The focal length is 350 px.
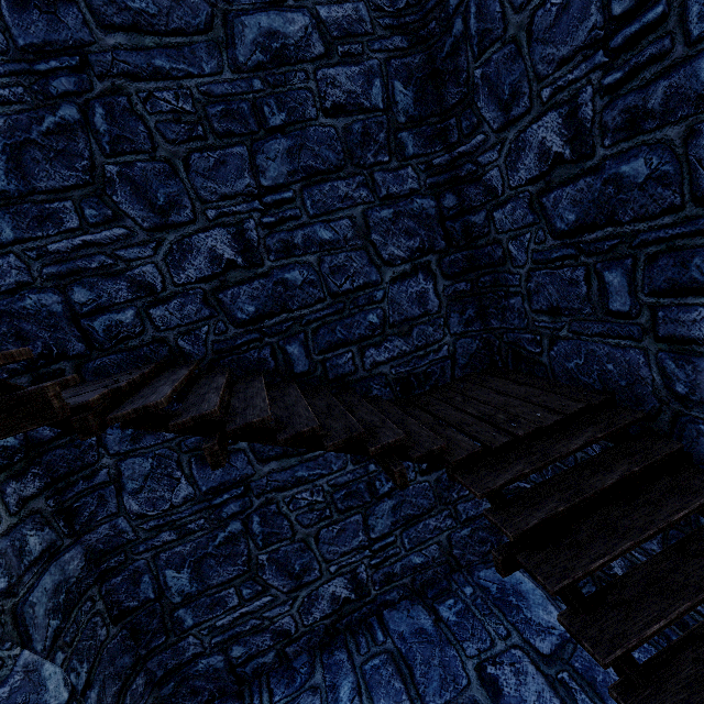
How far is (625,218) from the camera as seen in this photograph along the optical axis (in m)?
3.06

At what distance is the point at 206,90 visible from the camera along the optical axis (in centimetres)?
395

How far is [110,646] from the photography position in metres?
4.09

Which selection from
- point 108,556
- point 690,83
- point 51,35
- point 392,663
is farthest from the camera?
point 392,663

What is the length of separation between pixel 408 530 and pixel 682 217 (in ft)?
16.3

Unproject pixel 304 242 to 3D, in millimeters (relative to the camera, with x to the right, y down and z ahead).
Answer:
(-606, -1386, 4457)

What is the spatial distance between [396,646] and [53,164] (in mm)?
7240

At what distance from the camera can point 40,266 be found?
12.2 feet

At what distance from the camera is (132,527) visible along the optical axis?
431 centimetres

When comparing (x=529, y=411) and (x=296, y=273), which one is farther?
(x=296, y=273)

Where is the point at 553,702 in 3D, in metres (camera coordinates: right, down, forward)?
(2.24, 3.89, 3.90)

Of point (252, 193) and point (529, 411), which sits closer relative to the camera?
point (529, 411)

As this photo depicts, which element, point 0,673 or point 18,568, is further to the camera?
point 18,568

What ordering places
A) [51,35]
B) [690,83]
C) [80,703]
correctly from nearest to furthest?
[690,83], [80,703], [51,35]

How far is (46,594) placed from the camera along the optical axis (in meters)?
3.50

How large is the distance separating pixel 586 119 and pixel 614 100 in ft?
0.81

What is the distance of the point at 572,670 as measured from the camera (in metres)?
4.13

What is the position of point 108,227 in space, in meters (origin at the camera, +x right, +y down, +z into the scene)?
(-2.67, -1.37, 3.86)

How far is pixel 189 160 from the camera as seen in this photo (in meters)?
3.99

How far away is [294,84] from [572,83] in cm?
297

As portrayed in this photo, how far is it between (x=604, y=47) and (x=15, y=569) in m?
6.79

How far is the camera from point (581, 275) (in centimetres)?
363

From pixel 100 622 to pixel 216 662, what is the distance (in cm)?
174
